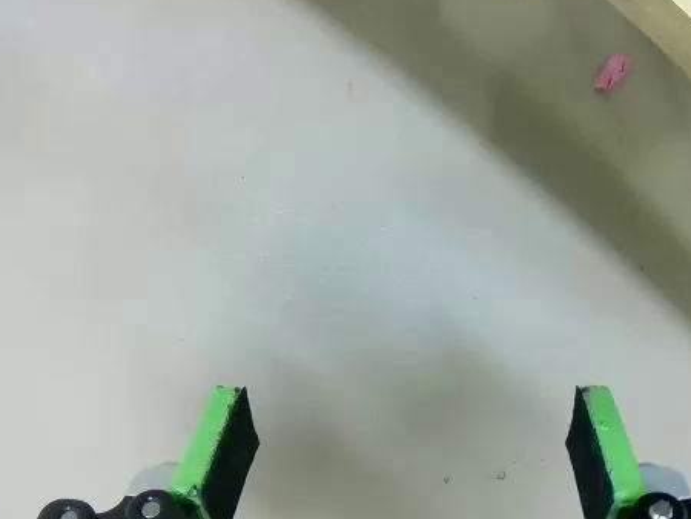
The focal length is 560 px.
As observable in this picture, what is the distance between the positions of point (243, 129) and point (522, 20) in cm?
14.8

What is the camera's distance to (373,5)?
250 mm

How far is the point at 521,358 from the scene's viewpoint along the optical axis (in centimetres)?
24.3

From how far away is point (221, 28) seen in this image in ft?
0.813

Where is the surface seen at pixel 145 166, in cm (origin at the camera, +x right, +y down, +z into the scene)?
(-9.3, -4.3, 24.3)

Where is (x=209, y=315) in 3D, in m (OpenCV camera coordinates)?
(-0.060, 0.025, 0.241)

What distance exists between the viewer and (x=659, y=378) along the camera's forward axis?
0.244 meters

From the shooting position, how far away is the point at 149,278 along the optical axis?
24.1 cm

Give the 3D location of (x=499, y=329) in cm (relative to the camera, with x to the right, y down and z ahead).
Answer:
(7.0, 3.2, 24.4)

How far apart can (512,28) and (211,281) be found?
18.9 cm

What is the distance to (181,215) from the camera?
0.243m

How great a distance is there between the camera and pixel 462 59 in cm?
25.0

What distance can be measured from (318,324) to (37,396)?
144 millimetres

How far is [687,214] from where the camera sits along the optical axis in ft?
0.818

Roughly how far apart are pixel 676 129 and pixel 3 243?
34.9cm

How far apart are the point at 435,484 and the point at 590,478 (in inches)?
5.76

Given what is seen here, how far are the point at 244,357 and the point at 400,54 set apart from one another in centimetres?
15.6

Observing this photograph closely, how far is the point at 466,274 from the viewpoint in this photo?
0.803ft
